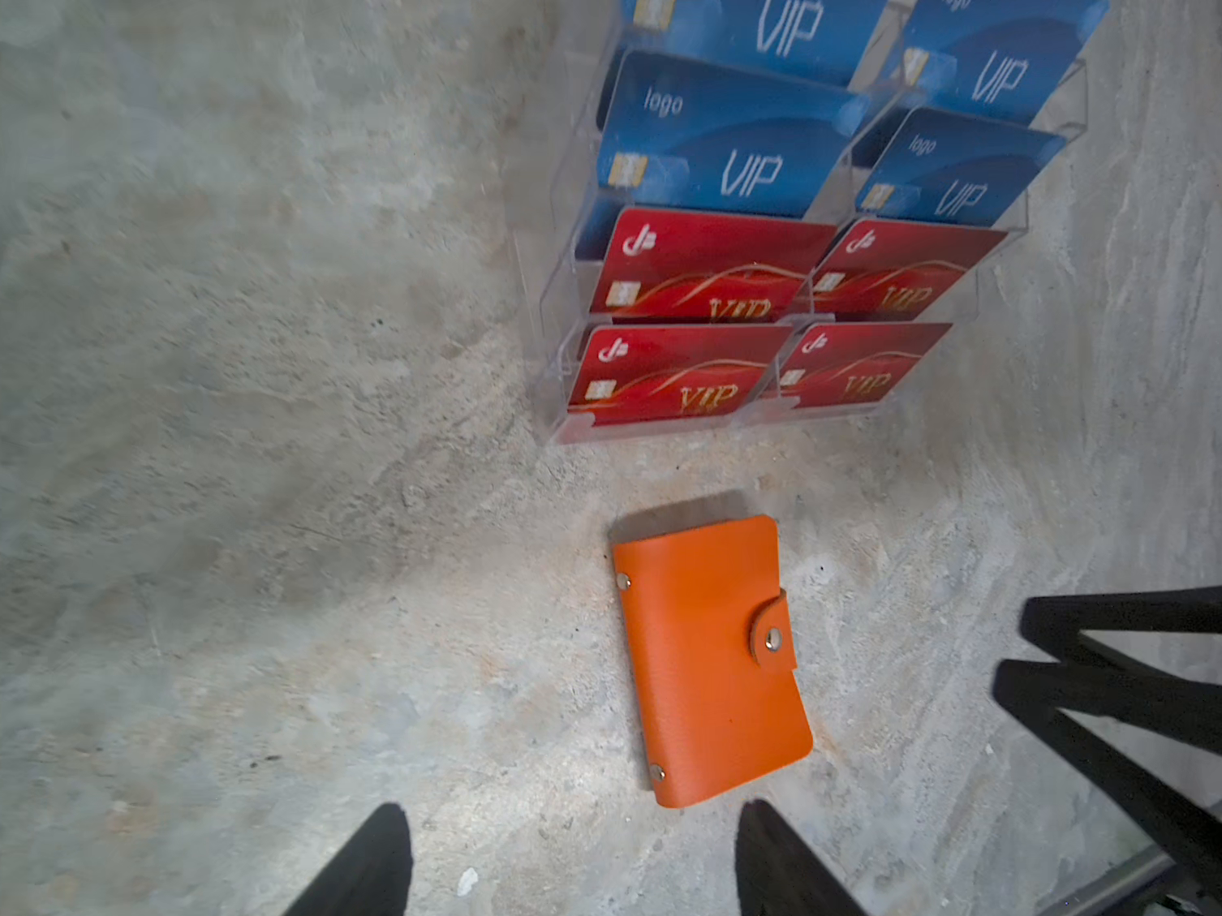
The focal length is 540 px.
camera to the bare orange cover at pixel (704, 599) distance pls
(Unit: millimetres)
231 millimetres
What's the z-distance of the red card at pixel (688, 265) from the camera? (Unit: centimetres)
18.1 centimetres
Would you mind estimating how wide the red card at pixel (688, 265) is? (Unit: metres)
0.038 metres
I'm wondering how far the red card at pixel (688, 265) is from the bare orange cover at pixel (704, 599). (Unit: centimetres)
12.4 centimetres
